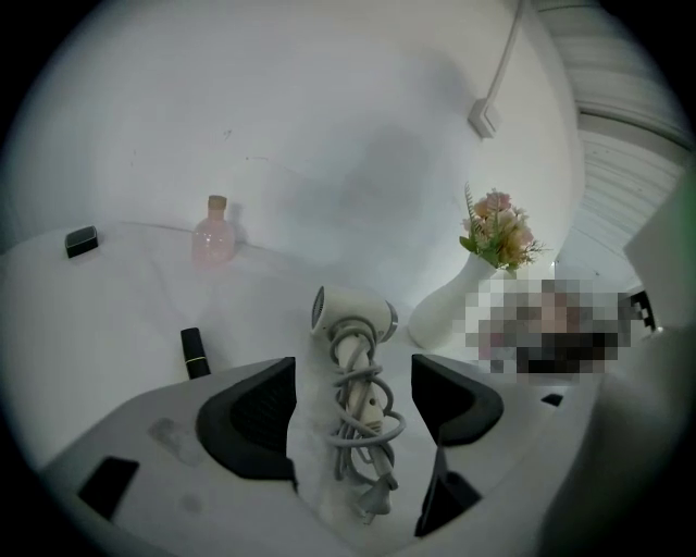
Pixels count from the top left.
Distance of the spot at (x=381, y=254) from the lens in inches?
17.4 inches
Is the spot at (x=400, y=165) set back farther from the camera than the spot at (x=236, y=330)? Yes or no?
Yes
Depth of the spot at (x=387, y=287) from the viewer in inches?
20.3 inches
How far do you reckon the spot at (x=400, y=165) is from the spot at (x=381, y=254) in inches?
8.9 inches
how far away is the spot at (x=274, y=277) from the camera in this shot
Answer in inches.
11.1 inches
